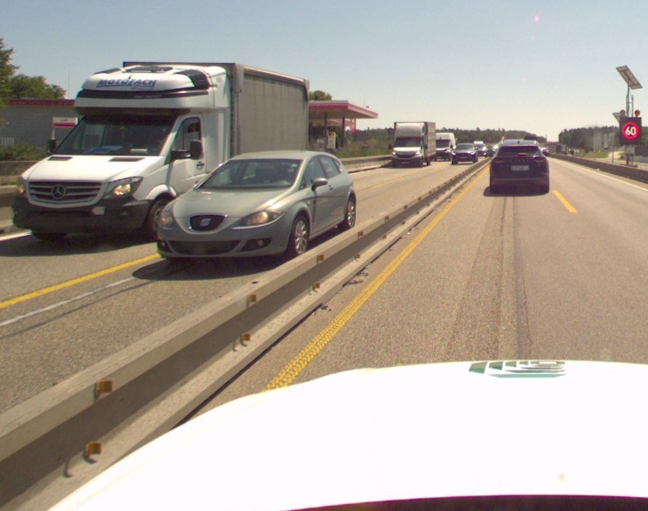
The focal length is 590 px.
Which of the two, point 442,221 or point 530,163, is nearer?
point 442,221

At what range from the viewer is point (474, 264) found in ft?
24.0

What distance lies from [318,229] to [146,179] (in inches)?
127

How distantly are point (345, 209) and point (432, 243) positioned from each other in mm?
2022

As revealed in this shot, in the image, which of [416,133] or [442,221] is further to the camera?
[416,133]

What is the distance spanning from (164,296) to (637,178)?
20.8 meters

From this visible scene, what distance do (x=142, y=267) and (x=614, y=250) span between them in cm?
611

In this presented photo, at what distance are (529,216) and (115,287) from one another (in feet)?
23.6

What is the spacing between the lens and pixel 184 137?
11.5m

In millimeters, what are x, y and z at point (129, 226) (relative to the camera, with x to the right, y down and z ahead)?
(-2882, -546, 10915)

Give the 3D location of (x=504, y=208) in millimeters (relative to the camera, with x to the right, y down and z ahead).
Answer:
(4062, -939, 13024)

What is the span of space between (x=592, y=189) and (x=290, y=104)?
920cm

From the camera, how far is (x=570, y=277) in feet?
19.8

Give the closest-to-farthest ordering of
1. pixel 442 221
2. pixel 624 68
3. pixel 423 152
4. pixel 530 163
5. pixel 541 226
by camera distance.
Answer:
pixel 541 226 < pixel 442 221 < pixel 530 163 < pixel 624 68 < pixel 423 152

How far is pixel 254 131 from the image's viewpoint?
1348 centimetres

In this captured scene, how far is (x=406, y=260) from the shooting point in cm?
780

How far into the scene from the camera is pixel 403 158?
1540 inches

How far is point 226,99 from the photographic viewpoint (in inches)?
486

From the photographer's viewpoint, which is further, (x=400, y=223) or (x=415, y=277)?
(x=400, y=223)

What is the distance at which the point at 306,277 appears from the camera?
5.87 meters

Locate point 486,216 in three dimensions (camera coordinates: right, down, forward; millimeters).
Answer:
(3281, -683, 11798)

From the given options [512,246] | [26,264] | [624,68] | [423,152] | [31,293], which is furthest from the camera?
[423,152]

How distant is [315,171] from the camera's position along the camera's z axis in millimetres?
9427
